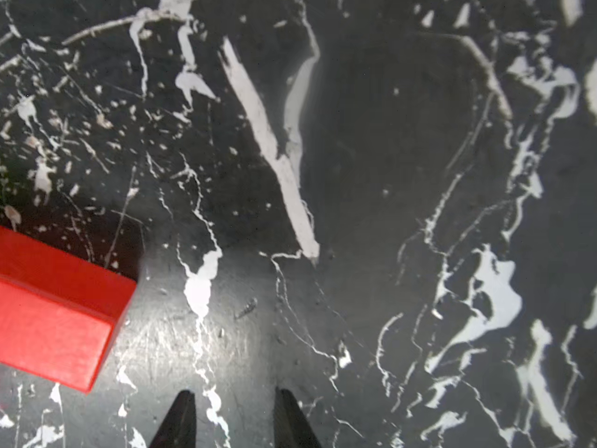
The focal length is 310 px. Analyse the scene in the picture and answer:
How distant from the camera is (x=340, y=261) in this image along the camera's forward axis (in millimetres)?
133

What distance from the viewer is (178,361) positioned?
0.128 metres

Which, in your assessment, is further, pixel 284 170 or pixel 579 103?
pixel 579 103

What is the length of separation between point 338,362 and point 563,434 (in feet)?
0.422

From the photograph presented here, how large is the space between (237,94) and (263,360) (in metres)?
0.102

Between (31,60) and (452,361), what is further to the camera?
(452,361)

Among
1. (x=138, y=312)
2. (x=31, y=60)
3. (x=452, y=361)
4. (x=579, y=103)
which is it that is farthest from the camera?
(x=452, y=361)

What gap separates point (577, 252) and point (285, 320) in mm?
127

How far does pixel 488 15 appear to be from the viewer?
122 mm

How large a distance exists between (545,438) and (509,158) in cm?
14.1

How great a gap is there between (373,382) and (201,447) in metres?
0.085

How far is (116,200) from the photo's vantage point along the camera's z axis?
4.16 inches

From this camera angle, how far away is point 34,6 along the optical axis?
8.6cm

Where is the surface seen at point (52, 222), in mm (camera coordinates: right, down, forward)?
(-92, -1, 102)

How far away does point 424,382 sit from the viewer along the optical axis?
0.523ft

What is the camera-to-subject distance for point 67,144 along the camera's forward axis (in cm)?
9.7

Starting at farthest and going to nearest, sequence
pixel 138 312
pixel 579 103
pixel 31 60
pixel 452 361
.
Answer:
pixel 452 361, pixel 579 103, pixel 138 312, pixel 31 60

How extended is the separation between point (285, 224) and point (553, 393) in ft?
0.517

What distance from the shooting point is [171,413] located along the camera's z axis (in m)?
0.077

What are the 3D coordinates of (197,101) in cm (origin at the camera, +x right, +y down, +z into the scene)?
(-3.6, -4.0, 10.5)

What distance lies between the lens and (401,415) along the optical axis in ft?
0.531

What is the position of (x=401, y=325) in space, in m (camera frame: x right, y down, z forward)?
(0.043, 0.041, 0.148)
